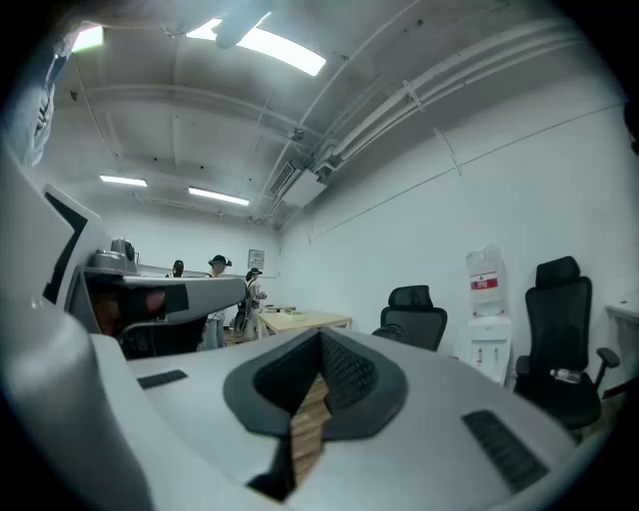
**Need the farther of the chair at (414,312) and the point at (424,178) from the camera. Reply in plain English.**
The point at (424,178) is further.

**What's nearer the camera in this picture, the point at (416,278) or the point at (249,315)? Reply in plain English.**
It's the point at (416,278).

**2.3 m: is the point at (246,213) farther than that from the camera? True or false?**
true

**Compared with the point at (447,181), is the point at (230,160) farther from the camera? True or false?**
true

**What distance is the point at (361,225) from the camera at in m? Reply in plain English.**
The camera is 1.87 m from the point at (361,225).

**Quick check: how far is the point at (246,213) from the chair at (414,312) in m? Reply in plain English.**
Straight line: 3.77 m.

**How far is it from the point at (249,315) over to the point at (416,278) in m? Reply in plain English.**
Just about 2.74 m.

